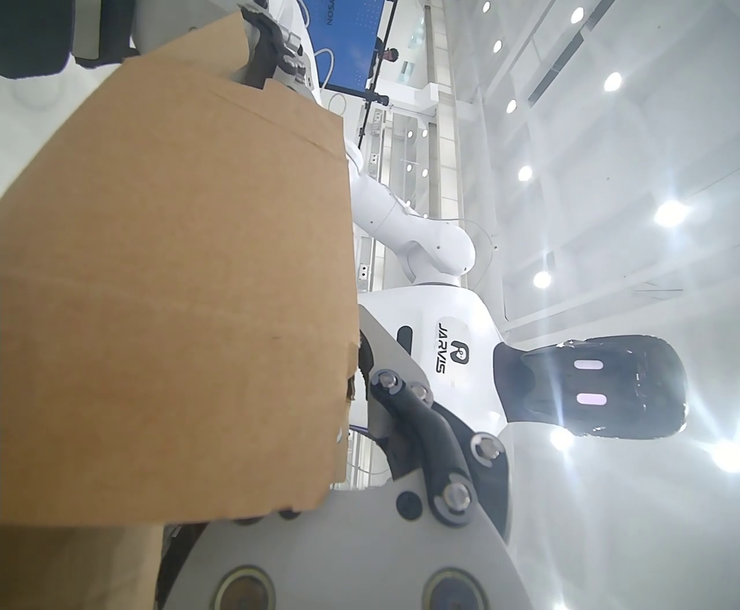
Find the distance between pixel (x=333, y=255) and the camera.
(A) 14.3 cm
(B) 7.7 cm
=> B
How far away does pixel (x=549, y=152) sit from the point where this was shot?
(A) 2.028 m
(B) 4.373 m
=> B
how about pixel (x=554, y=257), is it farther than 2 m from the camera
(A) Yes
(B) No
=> A
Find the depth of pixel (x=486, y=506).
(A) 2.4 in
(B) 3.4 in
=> A
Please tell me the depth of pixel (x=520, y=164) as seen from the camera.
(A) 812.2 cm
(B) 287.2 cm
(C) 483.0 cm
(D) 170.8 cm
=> C
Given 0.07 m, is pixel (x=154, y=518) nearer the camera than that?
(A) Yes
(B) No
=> A
